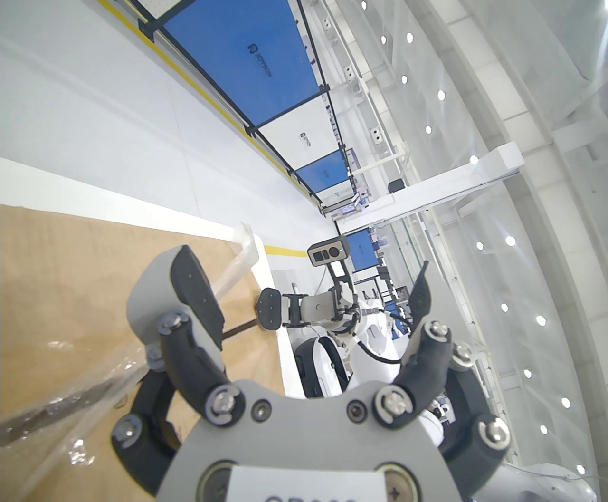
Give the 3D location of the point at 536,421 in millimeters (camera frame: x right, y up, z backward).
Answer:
(5940, -4471, -5210)

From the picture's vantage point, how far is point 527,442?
17.512 ft

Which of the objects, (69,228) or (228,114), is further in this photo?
(228,114)

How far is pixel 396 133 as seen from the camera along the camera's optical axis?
716.9 centimetres

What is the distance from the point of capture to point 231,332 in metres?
0.27

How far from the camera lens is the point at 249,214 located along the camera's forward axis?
2325mm

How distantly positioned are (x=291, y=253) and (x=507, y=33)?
767.5 centimetres

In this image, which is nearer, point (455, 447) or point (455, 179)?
point (455, 447)

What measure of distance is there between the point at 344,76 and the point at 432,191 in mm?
4178

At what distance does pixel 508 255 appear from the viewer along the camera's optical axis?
19.146 feet

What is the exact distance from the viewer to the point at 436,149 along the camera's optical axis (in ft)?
22.74

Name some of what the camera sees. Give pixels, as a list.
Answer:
- clear tape strip (61,400)

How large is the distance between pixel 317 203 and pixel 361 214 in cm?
180.4

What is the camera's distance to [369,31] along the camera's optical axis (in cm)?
652.7

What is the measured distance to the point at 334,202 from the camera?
722.4 cm

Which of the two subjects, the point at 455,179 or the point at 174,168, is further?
the point at 455,179

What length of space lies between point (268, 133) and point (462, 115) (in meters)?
6.16

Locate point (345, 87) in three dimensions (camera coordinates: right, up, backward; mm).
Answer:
(1004, 4670, -6315)
